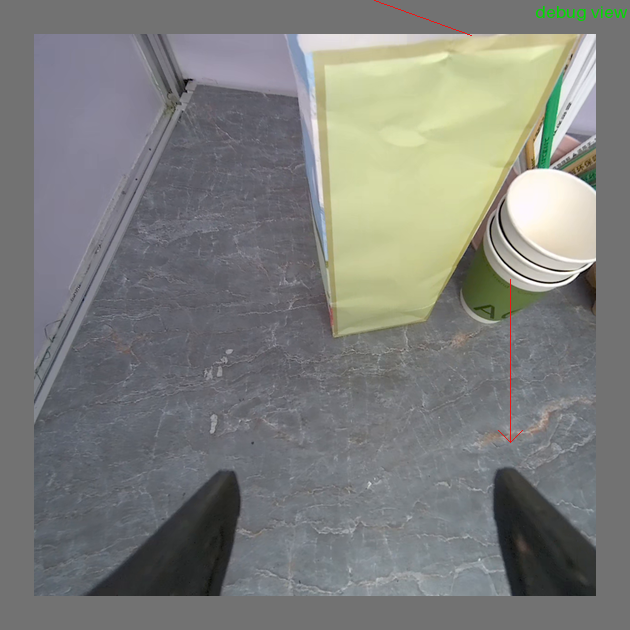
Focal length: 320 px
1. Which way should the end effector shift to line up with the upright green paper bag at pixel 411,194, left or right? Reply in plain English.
Horizontally, the upright green paper bag at pixel 411,194 is offset from the gripper to the right.
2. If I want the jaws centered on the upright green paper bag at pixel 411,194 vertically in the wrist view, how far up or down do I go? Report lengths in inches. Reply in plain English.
The TCP, moving up or down in the tool frame to center on the upright green paper bag at pixel 411,194, needs to go 2.4 inches up.
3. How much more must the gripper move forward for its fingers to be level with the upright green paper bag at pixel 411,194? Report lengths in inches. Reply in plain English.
To be level with the upright green paper bag at pixel 411,194, the gripper must still advance 5.1 inches.
